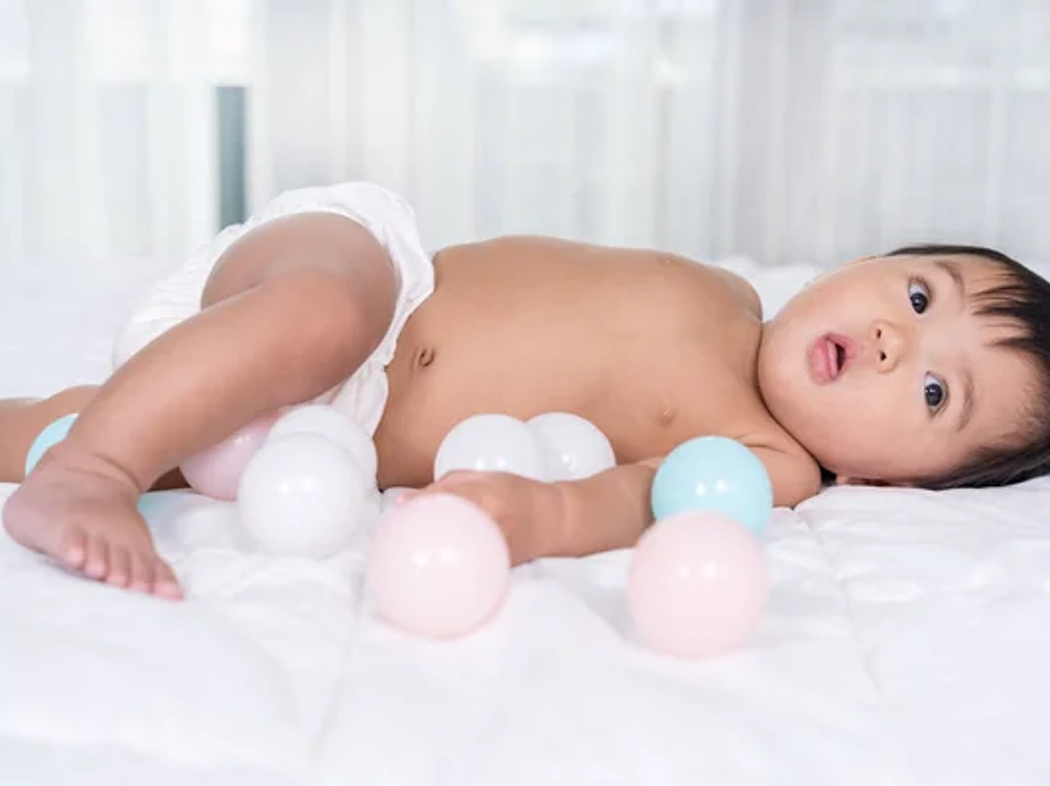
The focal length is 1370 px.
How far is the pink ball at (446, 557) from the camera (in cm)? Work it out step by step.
Edges: (437, 493), (437, 639)
True size ≈ 9.1 cm
Size in the image = 639 - 493 = 146 px
Depth = focal length × true size / size in the image = 1370 × 9.1 / 146 = 85.4 cm
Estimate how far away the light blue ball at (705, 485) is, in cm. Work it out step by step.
Edges: (651, 488), (772, 488)
True size ≈ 9.8 cm
Size in the image = 772 - 651 = 121 px
Depth = focal length × true size / size in the image = 1370 × 9.8 / 121 = 111.0 cm
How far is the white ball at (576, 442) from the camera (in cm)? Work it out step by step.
Edges: (555, 412), (582, 479)
True size ≈ 6.5 cm
Size in the image = √((582 - 555)² + (479 - 412)²) = 72 px
Depth = focal length × true size / size in the image = 1370 × 6.5 / 72 = 123.7 cm
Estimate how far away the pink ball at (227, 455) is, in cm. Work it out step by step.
Edges: (180, 471), (281, 413)
True size ≈ 10.1 cm
Size in the image = √((281 - 180)² + (471 - 413)²) = 116 px
Depth = focal length × true size / size in the image = 1370 × 10.1 / 116 = 119.3 cm
